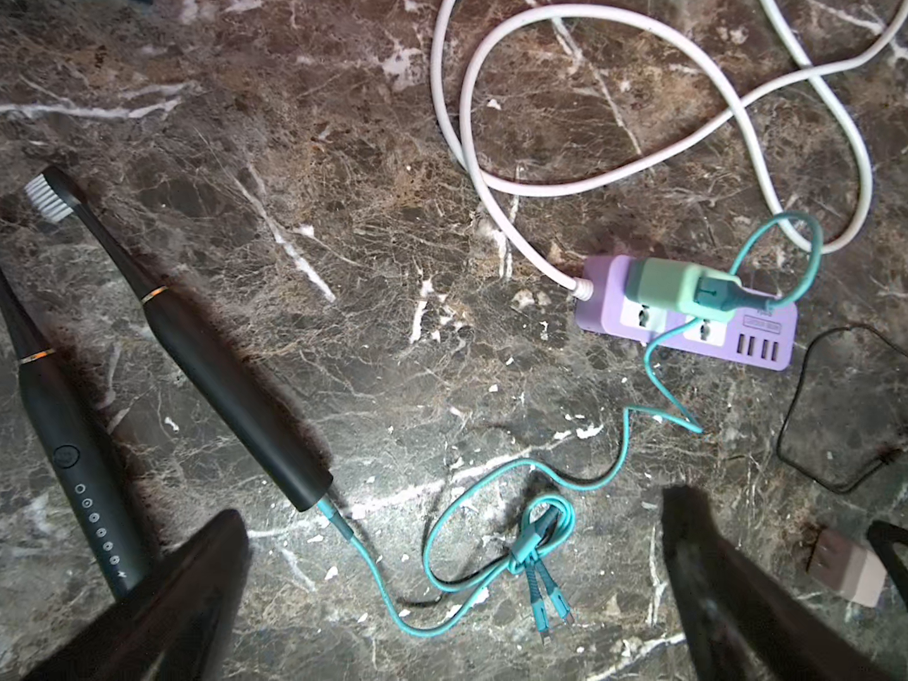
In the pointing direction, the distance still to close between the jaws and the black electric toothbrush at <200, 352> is 12.3 cm.
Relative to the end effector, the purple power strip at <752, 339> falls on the right.
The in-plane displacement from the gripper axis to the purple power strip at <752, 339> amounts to 21.1 cm to the right and 7.6 cm down.
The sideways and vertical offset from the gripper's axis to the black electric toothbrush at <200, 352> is 13.2 cm to the left and 4.0 cm down.
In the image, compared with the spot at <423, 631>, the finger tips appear higher.
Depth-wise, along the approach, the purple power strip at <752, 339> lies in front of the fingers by 19.0 cm.
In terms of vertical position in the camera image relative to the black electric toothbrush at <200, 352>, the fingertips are further down.
